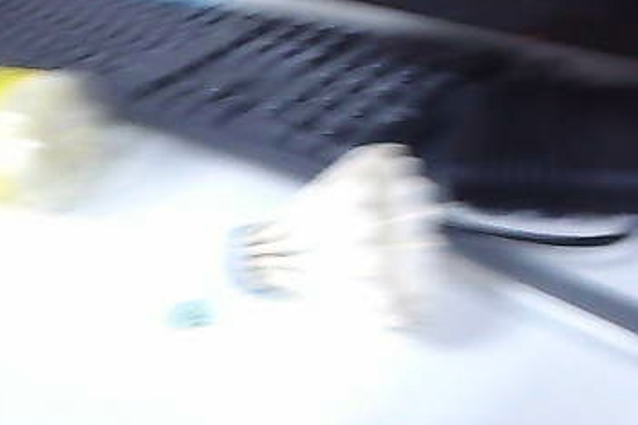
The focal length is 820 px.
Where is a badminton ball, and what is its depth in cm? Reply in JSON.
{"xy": [355, 245], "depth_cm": 28.0}
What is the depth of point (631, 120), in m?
0.344
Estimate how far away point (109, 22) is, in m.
0.537
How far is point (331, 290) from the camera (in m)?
0.310
